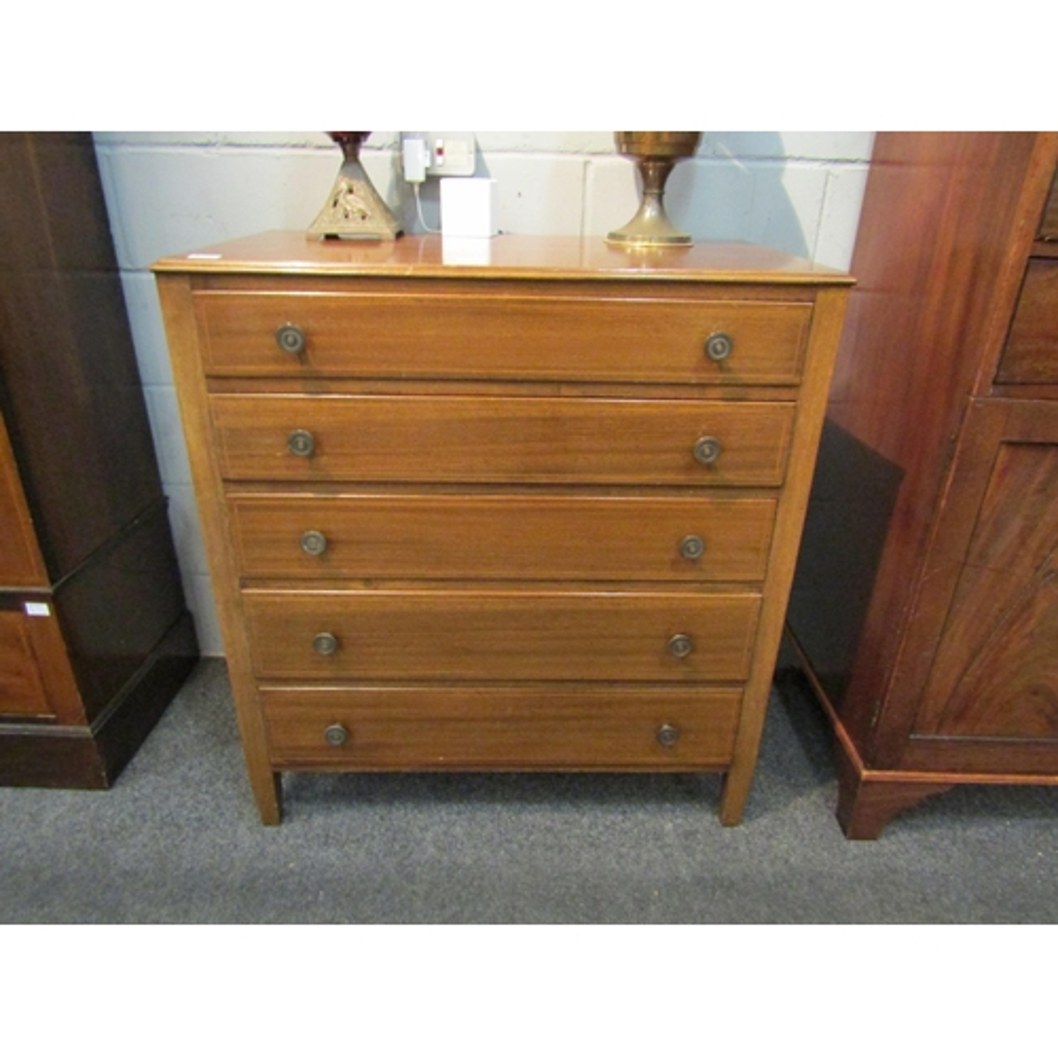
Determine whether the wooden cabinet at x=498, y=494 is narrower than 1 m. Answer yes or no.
Yes
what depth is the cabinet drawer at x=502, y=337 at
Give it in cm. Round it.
About 109 cm.
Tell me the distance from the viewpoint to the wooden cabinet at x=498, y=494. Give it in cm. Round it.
The depth is 117 cm.
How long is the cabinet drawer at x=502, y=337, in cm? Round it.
72 cm end to end.
